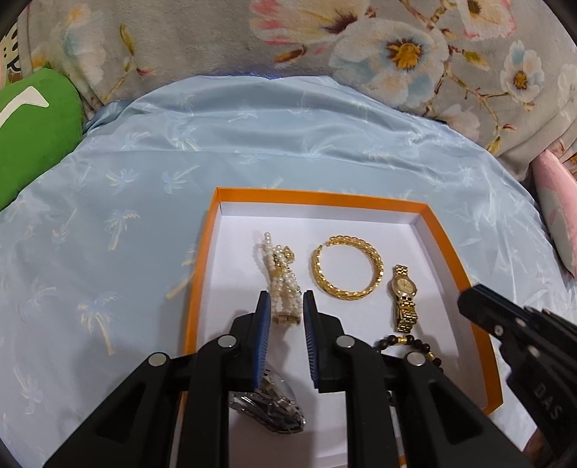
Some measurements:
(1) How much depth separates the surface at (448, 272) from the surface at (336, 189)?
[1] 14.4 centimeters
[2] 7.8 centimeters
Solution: 2
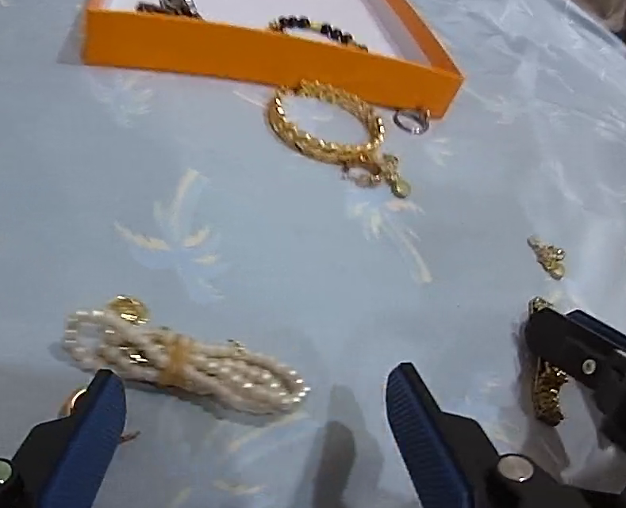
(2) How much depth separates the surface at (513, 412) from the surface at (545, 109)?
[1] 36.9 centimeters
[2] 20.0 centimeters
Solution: 2
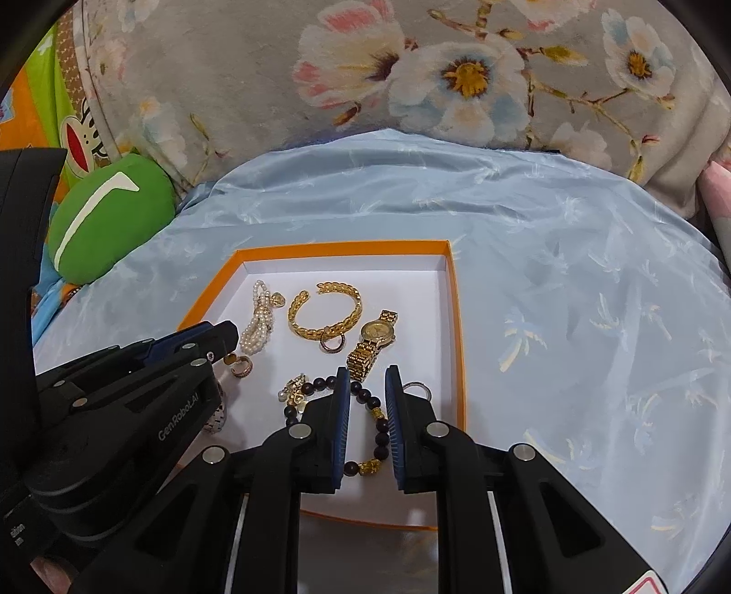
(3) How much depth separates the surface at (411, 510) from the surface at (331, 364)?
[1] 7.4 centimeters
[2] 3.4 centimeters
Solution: 1
